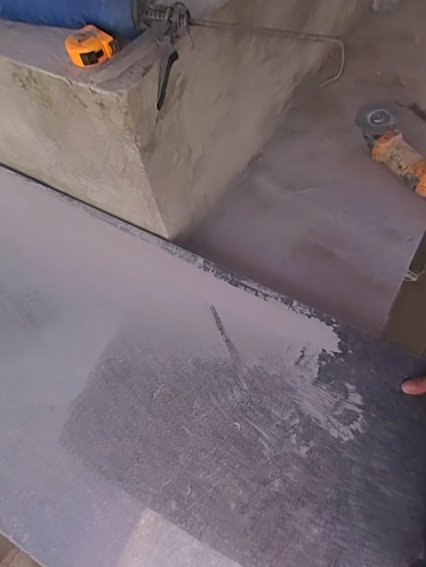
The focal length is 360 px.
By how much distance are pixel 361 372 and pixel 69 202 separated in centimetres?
73.7

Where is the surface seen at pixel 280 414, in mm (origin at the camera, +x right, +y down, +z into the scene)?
(117, 229, 597)

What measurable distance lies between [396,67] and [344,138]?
1.504ft

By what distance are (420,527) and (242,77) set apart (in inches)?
35.82

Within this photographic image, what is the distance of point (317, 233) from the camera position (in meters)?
0.87

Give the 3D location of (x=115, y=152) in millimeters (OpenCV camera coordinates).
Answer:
(-162, -219, 641)

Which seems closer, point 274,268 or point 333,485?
point 333,485

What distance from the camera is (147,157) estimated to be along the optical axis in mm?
628

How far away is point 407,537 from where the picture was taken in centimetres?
49.1

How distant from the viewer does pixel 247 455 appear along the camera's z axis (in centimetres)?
58.0

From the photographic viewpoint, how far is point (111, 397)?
0.67 m

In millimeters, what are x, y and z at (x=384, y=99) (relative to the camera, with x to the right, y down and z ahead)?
(536, -569, 1129)

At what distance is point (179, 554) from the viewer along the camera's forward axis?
544 mm

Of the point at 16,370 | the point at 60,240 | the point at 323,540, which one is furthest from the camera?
the point at 60,240

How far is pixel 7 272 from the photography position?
2.697 feet

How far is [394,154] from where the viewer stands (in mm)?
894

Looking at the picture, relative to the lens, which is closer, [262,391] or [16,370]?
[262,391]

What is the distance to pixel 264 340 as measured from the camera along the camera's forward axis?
0.66 metres

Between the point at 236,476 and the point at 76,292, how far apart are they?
0.49 meters

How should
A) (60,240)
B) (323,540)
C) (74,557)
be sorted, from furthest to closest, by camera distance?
(60,240), (74,557), (323,540)

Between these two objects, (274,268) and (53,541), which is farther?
(274,268)

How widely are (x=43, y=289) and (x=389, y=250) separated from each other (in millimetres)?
780

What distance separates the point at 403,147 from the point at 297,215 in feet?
1.04
